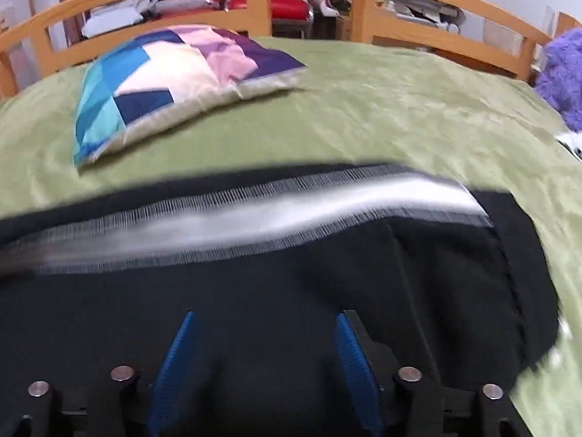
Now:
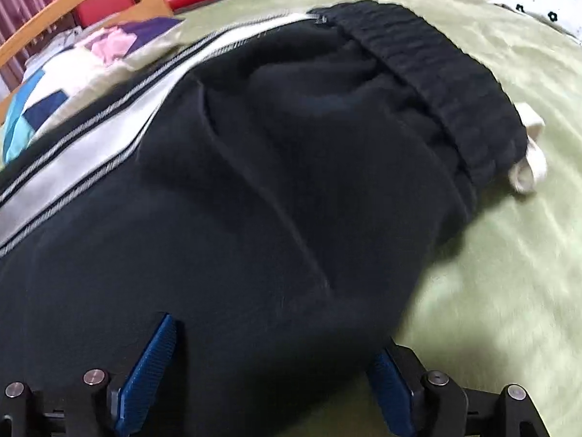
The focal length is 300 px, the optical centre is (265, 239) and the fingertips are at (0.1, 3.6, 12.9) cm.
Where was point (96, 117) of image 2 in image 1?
[253, 188]
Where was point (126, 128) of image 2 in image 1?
[287, 219]
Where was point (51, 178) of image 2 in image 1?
[181, 228]
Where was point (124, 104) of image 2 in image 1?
[289, 191]
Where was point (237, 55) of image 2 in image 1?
[429, 227]
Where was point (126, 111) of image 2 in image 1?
[290, 200]
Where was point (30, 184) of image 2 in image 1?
[155, 226]
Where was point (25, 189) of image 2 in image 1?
[147, 227]
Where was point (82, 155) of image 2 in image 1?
[227, 223]
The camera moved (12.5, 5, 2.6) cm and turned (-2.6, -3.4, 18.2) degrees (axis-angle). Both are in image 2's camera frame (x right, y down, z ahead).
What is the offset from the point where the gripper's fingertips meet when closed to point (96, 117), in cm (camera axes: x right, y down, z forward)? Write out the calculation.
Same point in image 1: (253, 188)
Lens distortion: too large to triangulate
Depth ≈ 18.9 cm
Right of the camera ≈ -13.0 cm
Down from the camera ≈ -9.4 cm
From the fingertips = (right, down, depth) - fingertips = (-13.0, -9.4, 18.9) - (0.1, 3.6, 12.9) = (-13.1, -13.0, 6.0) cm
Is that point where the fingertips would close? no
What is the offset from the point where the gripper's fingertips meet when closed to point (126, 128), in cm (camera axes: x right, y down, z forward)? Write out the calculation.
Same point in image 1: (287, 219)
Lens distortion: too large to triangulate
Depth ≈ 18.8 cm
Right of the camera ≈ -10.0 cm
Down from the camera ≈ -8.0 cm
From the fingertips = (right, down, depth) - fingertips = (-10.0, -8.0, 18.8) - (0.1, 3.6, 12.9) = (-10.1, -11.6, 5.9) cm
Is that point where the fingertips would close? no
